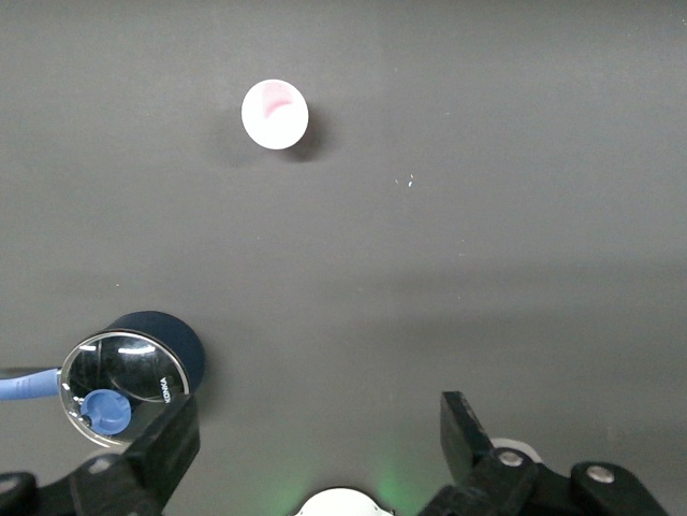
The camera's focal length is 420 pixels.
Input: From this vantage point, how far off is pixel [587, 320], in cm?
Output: 62.6 centimeters
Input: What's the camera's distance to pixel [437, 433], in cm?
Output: 67.2 centimeters
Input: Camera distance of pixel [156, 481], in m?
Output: 0.120 meters
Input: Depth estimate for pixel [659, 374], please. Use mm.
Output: 649 millimeters
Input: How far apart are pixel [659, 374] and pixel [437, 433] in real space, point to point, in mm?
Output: 361 millimeters
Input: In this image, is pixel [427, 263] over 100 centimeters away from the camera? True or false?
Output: false
